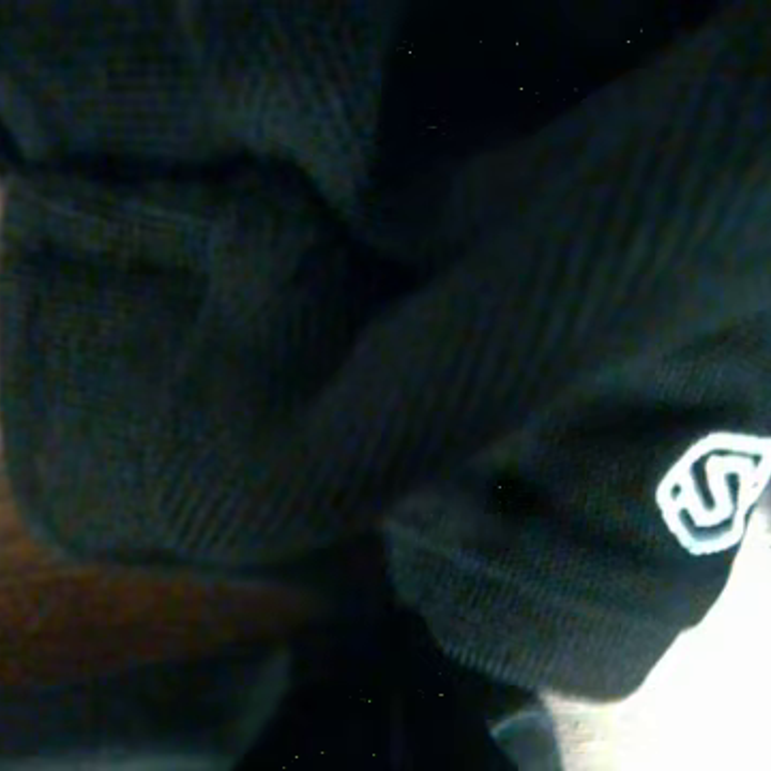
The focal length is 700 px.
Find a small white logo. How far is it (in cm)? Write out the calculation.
Position in the image: (712, 489)
Endpoints: (683, 544), (738, 435)
Span in the image = sqrt((738 - 683)**2 + (544 - 435)**2) = 122 px
True span ~ 1.5 cm
Distance from the camera = focal length * true span / span in the image = 700 * 1.5 / 122 = 8.6 cm
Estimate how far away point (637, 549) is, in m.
0.090
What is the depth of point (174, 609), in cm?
12.0
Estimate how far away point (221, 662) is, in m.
0.121
